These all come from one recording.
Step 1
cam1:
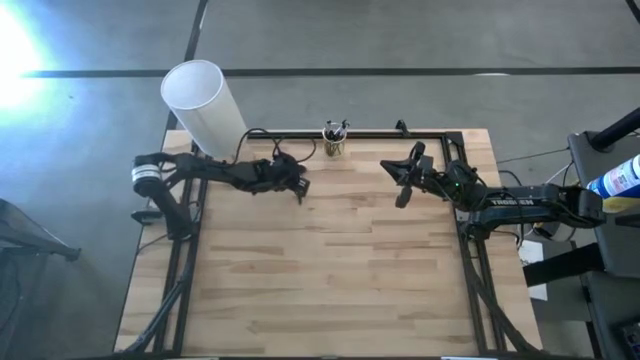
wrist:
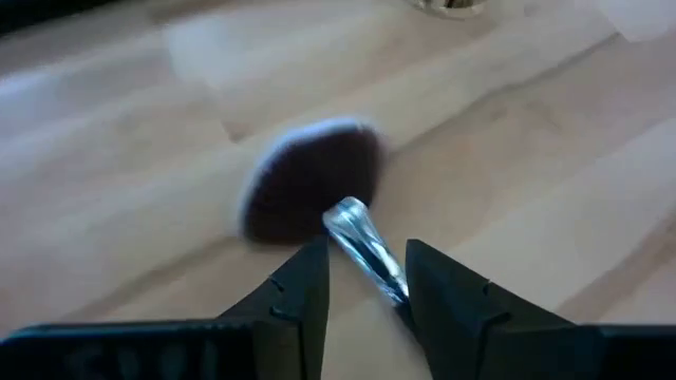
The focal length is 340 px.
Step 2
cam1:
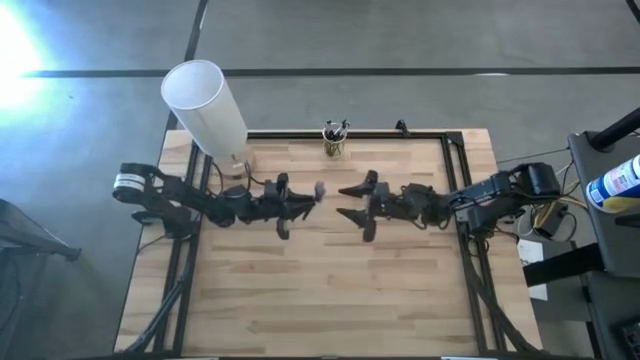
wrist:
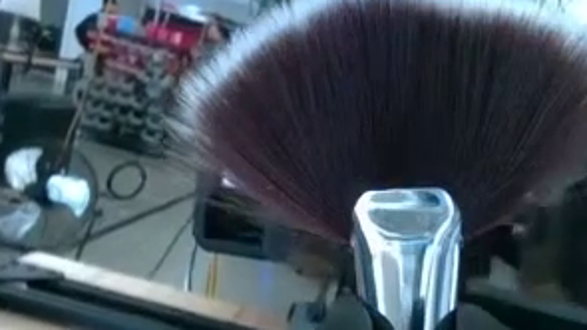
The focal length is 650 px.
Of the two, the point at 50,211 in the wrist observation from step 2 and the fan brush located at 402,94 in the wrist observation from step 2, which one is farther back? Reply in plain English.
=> Probably the point at 50,211 in the wrist observation from step 2.
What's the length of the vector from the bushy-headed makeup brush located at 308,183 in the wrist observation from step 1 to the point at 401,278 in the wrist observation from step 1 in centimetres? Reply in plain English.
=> ~5.6 cm
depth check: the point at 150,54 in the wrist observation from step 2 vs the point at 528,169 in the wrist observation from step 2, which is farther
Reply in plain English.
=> The more distant is the point at 150,54 in the wrist observation from step 2.
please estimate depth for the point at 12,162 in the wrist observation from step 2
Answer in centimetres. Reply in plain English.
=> 313.2 cm or so.
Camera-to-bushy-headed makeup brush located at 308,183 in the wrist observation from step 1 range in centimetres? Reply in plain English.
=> About 14.9 cm from the camera.
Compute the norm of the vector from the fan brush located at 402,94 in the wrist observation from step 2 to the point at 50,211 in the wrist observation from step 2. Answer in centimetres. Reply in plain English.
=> Around 314.6 cm, point to point.
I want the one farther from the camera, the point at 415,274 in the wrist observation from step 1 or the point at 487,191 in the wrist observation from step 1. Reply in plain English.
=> The more distant is the point at 487,191 in the wrist observation from step 1.
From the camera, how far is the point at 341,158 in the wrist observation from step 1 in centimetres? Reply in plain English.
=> Looks like 15.4 cm.
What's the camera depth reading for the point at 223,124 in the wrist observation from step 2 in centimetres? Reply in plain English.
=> Its depth is about 11.9 cm.
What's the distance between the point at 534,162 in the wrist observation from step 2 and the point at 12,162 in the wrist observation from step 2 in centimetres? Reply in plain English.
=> Roughly 329.8 cm.
